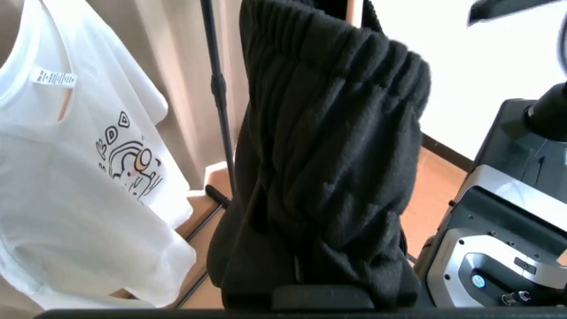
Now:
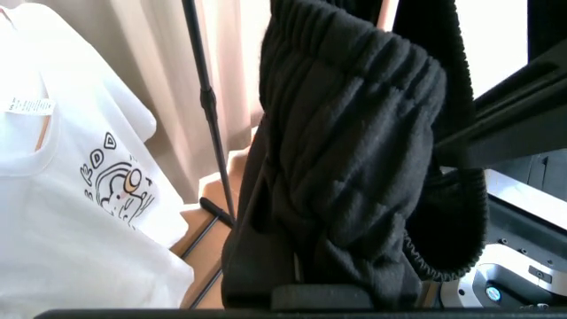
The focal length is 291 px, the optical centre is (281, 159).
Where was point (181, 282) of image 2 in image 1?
[183, 261]
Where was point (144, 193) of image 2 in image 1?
[153, 173]
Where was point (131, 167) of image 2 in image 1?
[142, 146]
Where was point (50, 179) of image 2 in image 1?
[69, 148]
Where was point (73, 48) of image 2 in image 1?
[94, 29]
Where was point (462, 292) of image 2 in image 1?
[447, 277]
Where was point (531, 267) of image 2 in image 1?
[516, 258]
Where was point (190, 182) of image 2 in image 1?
[196, 168]
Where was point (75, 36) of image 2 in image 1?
[96, 18]
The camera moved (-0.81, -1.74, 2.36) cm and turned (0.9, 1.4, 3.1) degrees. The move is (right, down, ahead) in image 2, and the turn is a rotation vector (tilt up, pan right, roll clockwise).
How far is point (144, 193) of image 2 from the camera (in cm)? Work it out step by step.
Match in image 1: (153, 173)
Lens distortion: small
Corrected for the turn = (153, 173) rotated by (-0.9, -1.4, -3.1) degrees = (145, 185)
Parallax in y = 185 − 193 = -8 px, too small to triangulate
Estimated depth ≈ 66.6 cm
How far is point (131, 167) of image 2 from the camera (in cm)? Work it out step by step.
Match in image 1: (142, 146)
Lens distortion: small
Corrected for the turn = (142, 146) rotated by (-0.9, -1.4, -3.1) degrees = (133, 158)
Parallax in y = 158 − 167 = -9 px, too small to triangulate
Estimated depth ≈ 59.2 cm
